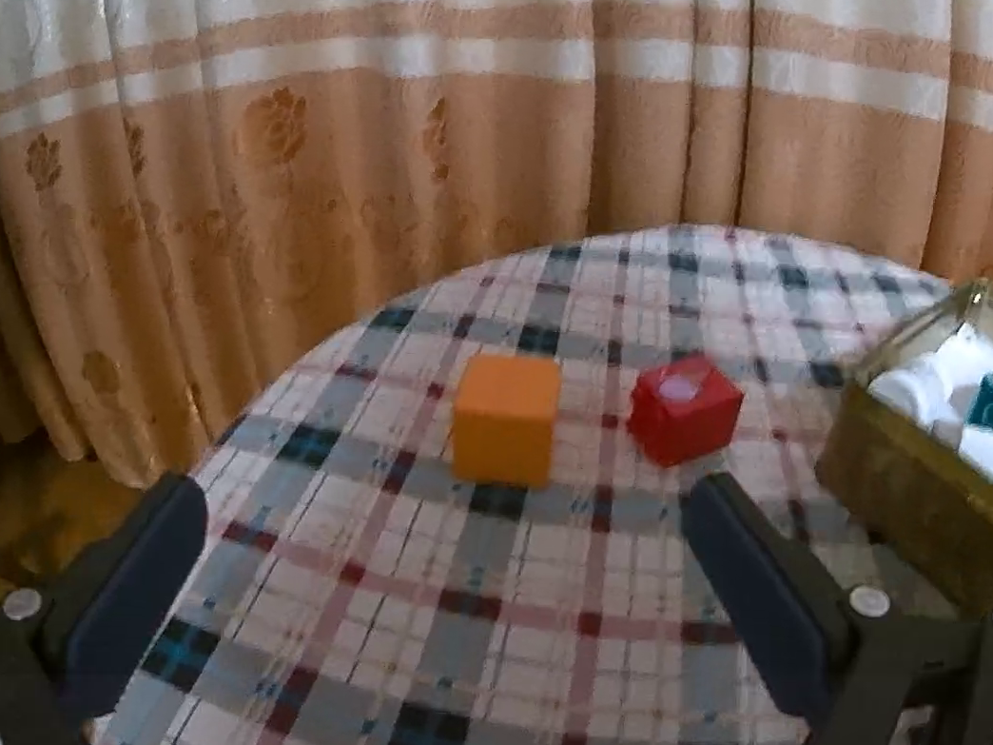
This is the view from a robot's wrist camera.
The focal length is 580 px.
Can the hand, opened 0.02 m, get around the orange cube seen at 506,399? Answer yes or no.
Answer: no
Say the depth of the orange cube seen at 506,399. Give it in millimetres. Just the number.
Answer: 220
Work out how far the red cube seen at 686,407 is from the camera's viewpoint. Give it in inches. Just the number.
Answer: 8.6
